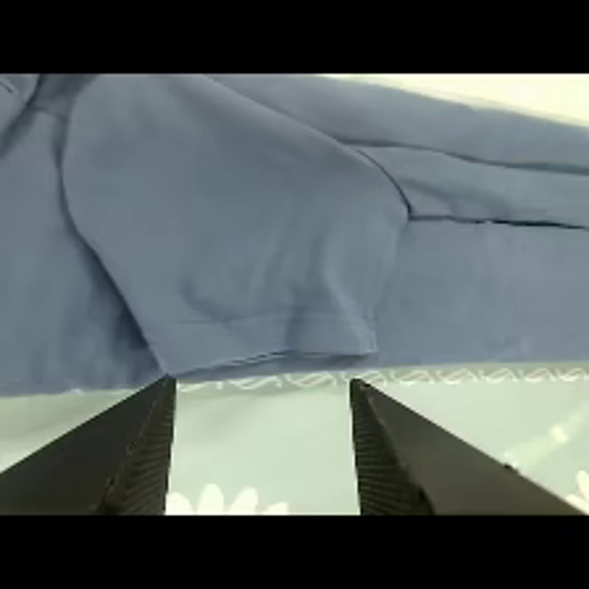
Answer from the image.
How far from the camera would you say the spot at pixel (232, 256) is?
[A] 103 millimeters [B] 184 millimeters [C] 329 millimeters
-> C
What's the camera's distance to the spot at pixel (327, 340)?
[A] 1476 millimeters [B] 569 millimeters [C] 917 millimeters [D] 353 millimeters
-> D
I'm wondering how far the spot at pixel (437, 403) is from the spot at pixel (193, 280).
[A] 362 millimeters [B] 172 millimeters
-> B
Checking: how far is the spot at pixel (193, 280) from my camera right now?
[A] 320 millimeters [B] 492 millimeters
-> A
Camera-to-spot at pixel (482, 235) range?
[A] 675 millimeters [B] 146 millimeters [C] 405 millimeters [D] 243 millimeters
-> C
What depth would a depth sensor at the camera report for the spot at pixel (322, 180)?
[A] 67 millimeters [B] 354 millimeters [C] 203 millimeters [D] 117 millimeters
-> B
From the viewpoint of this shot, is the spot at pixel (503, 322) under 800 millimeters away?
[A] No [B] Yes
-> B
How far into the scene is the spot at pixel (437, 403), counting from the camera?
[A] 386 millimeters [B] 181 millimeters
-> A
